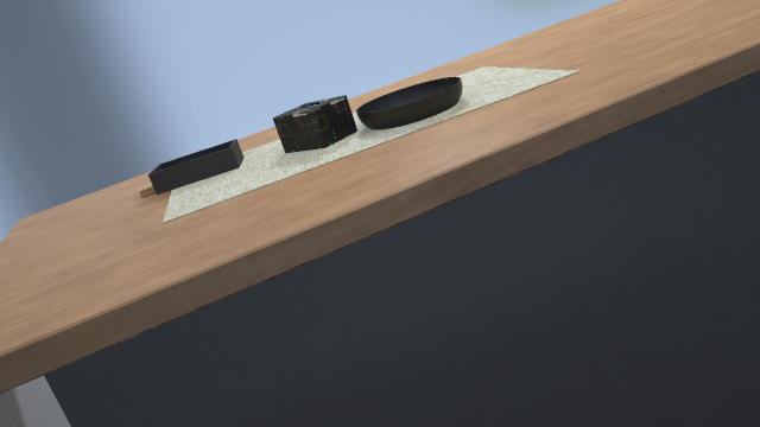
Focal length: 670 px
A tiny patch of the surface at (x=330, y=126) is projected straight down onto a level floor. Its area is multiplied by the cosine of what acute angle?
90 degrees.
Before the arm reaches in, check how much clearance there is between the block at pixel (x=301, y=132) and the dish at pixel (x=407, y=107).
6 millimeters.
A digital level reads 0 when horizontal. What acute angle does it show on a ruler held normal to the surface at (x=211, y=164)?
0 degrees.
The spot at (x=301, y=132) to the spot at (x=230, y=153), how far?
103 millimeters.
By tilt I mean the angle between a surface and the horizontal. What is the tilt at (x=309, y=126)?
90 degrees.
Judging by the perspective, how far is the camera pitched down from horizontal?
17 degrees.
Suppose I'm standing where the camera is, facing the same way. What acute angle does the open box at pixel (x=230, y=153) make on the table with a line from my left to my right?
6 degrees.
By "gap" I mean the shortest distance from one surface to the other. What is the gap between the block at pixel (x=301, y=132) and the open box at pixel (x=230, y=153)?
63 millimeters.
